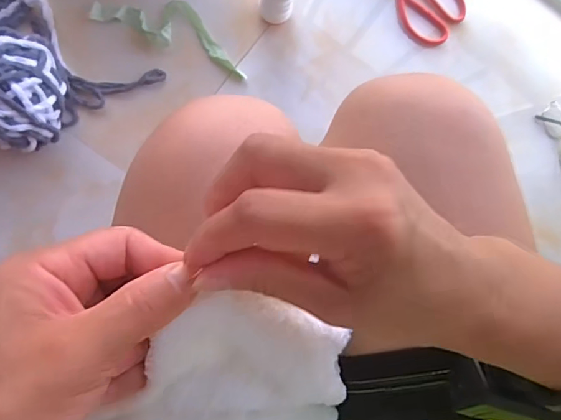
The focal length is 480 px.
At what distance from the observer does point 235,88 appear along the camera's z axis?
2.126ft

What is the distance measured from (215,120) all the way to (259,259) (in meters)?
0.105

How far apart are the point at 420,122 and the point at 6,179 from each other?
1.884 ft

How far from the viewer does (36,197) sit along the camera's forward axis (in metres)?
0.656

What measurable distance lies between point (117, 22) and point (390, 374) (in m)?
0.557

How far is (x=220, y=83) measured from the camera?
0.645 m

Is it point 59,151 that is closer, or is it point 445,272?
point 445,272

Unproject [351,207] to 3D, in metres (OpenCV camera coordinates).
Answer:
(0.024, -0.001, 0.164)

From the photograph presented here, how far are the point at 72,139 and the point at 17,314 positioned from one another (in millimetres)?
518

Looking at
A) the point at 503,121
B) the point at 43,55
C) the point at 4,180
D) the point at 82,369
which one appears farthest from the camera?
the point at 503,121

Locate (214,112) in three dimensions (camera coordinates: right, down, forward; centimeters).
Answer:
(-3.6, -5.4, 26.3)

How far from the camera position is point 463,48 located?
707 mm

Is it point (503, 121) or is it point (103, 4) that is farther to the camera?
point (503, 121)

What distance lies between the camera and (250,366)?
0.238 meters

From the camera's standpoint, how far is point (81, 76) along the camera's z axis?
623mm

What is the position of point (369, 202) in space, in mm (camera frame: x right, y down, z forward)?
(31, -3, 164)

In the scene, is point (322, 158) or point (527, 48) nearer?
point (322, 158)

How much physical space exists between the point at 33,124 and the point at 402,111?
0.466 meters

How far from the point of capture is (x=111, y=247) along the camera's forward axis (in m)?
0.202

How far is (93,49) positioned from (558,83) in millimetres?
698

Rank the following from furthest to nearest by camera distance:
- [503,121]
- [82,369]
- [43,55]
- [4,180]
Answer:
1. [503,121]
2. [4,180]
3. [43,55]
4. [82,369]

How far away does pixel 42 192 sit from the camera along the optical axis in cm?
65.5

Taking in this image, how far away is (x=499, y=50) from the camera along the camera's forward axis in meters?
0.698
